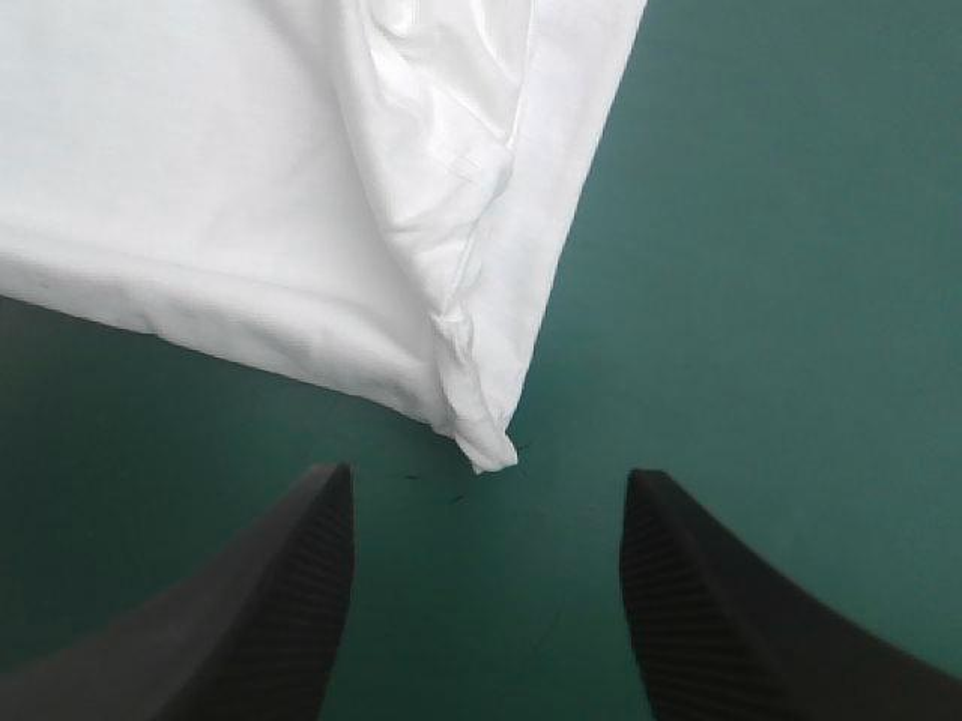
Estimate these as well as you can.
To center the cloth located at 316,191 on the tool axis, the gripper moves 6.3 centimeters left and 2.2 centimeters up.
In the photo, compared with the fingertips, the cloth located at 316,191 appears higher.
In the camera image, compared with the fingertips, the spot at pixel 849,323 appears higher.
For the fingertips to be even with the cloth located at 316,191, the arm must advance 17.6 centimeters.
